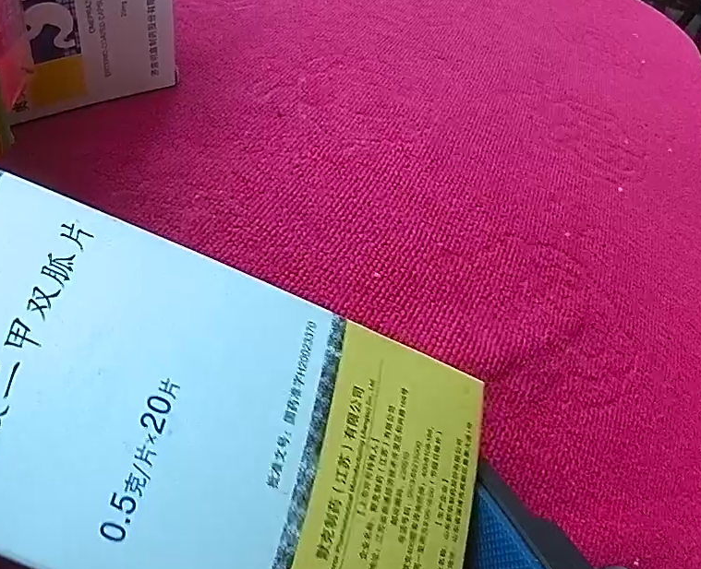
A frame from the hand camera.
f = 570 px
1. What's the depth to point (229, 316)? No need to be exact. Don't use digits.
Ninety millimetres
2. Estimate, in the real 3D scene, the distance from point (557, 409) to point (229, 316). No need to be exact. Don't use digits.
Ninety-four millimetres
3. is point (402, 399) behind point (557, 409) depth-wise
No
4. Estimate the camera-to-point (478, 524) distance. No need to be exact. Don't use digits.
One hundred four millimetres
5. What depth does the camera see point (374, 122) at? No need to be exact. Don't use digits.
Two hundred four millimetres
